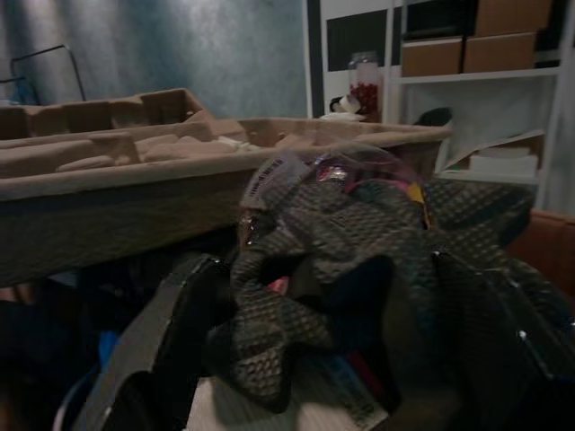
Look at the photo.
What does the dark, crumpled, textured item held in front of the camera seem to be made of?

It seems to be made of fabric.

What's the distance from my viewpoint to the spot at [270, 240] (m)?

0.125

The spot at [360, 149] is how far from the camera (m)?

0.184

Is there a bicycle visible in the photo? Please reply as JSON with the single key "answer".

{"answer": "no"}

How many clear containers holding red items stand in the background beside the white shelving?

There is one such container.

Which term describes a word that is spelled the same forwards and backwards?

A palindrome

Report the depth value at the spot at [499, 332]. Answer in m.

0.076

Give me the range from the camera to the spot near [281, 176]. Answer in m.

0.156

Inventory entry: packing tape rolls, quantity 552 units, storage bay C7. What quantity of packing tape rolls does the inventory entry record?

552 units

